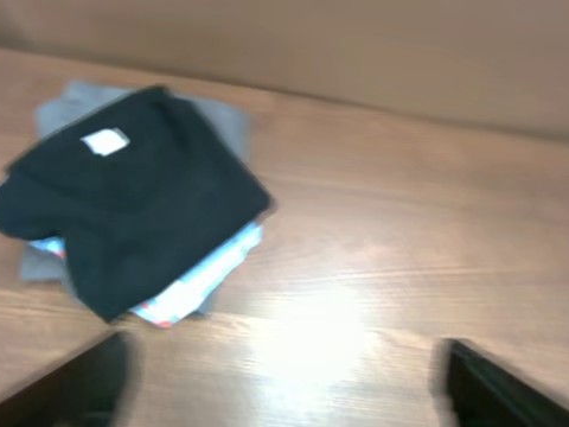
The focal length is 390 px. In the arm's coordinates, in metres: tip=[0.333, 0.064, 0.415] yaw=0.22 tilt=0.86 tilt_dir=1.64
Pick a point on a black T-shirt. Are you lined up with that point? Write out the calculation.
Black T-shirt: at (134, 195)
Where the gripper would land if lowered straight down: (230, 368)
Offset right in the image ≈ -0.115 m
Offset up in the image ≈ 0.165 m
Image right, in the arm's axes = (cos(yaw), sin(yaw)) = (cos(0.22), sin(0.22)) = (0.976, 0.218)
Image up, in the arm's axes = (-sin(yaw), cos(yaw)) = (-0.218, 0.976)
Move = offset right × image right + offset up × image up = -0.115 × (0.976, 0.218) + 0.165 × (-0.218, 0.976) = (-0.148, 0.136) m
Target = tip + move = (0.333, 0.064) + (-0.148, 0.136) = (0.185, 0.200) m
Distance to move = √((-0.148)² + 0.136²) = 0.201 m
Lined up (within 0.02 m)? 0.201 ≥ 0.02, so no
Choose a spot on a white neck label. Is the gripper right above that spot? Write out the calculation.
White neck label: at (106, 141)
Where the gripper would land if lowered straight down: (230, 368)
Offset right in the image ≈ -0.149 m
Offset up in the image ≈ 0.218 m
Image right, in the arm's axes = (cos(yaw), sin(yaw)) = (cos(0.22), sin(0.22)) = (0.976, 0.218)
Image up, in the arm's axes = (-sin(yaw), cos(yaw)) = (-0.218, 0.976)
Move = offset right × image right + offset up × image up = -0.149 × (0.976, 0.218) + 0.218 × (-0.218, 0.976) = (-0.193, 0.180) m
Target = tip + move = (0.333, 0.064) + (-0.193, 0.180) = (0.140, 0.244) m
Distance to move = √((-0.193)² + 0.180²) = 0.264 m
Lined up (within 0.02 m)? 0.264 ≥ 0.02, so no
